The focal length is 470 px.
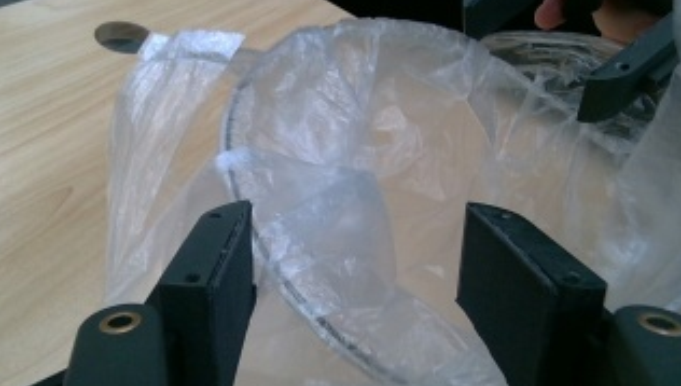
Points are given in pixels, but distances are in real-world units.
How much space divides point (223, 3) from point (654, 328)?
0.51 metres

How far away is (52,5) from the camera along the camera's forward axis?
0.40 m

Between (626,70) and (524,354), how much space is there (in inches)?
4.95

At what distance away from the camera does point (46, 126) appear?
0.31 m

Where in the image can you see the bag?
(367, 123)

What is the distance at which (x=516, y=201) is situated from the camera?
201mm

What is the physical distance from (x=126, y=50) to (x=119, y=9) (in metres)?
0.06

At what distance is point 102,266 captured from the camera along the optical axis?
255mm

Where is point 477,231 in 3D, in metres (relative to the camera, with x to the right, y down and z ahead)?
(0.028, 0.008, 0.098)

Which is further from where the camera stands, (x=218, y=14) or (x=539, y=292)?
(x=218, y=14)

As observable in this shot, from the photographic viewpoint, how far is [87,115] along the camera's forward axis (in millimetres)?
327

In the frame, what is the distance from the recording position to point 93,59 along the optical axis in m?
0.37

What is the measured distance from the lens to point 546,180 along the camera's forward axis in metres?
0.20

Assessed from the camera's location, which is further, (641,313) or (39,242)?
(39,242)

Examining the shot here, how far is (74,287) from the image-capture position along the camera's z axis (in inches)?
9.54

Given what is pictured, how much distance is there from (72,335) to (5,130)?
0.516 feet

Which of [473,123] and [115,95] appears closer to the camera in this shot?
[473,123]

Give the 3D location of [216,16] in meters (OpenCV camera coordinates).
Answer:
(-0.125, -0.178, 0.471)
